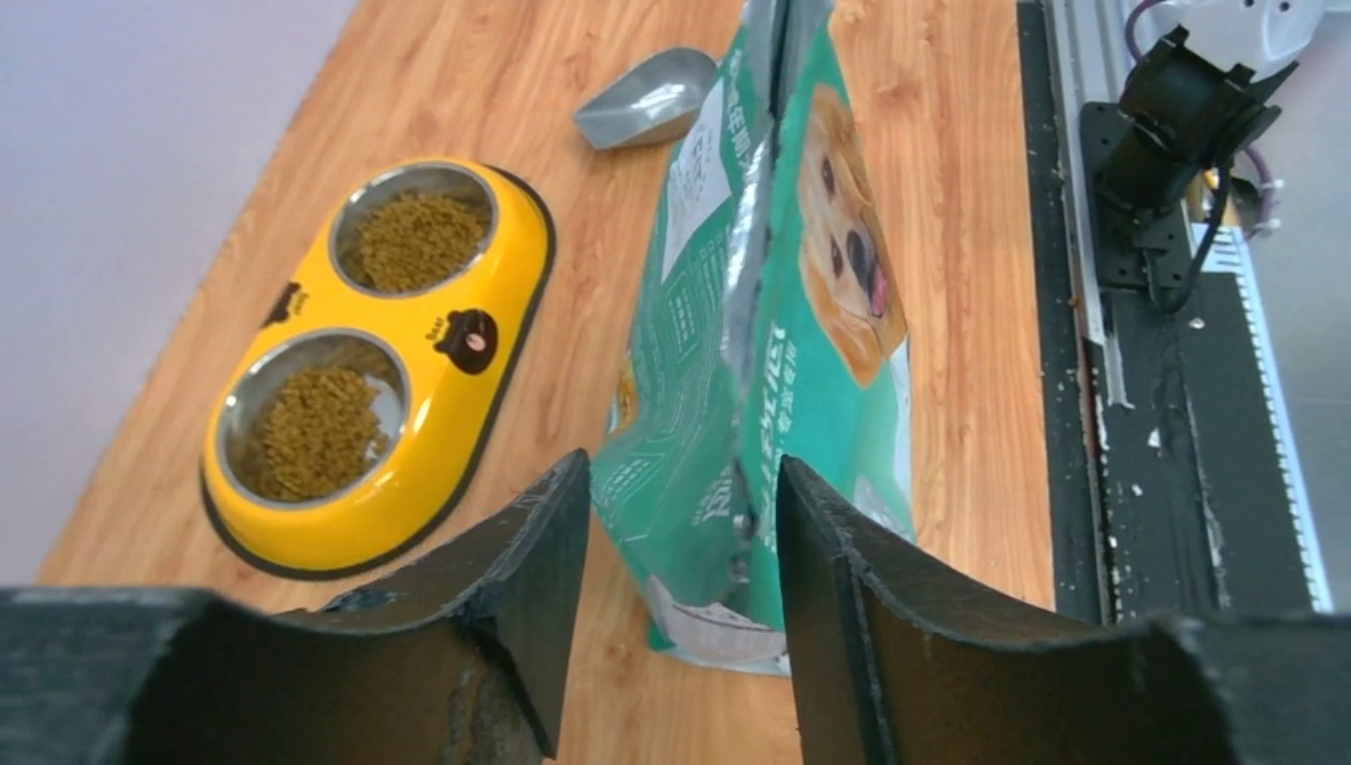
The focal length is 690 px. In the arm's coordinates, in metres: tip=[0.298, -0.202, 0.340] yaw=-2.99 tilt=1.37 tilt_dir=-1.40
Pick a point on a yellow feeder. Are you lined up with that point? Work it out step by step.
Yellow feeder: pixel (523, 255)
Going straight down, the gripper lands at: (735, 650)
Error right in the image ≈ -0.163 m
Error up in the image ≈ 0.298 m
Image right, in the arm's axes = (cos(yaw), sin(yaw)) = (cos(-2.99), sin(-2.99)) = (-0.989, -0.151)
Image up, in the arm's axes = (-sin(yaw), cos(yaw)) = (0.151, -0.989)
Move = error right * image right + error up * image up = -0.163 * (-0.989, -0.151) + 0.298 * (0.151, -0.989) = (0.206, -0.270) m
Target = tip + move = (0.298, -0.202) + (0.206, -0.270) = (0.504, -0.472) m
Distance to move = sqrt(0.206^2 + (-0.270)^2) = 0.340 m
Lined up (within 0.02 m)? 0.340 >= 0.02, so no
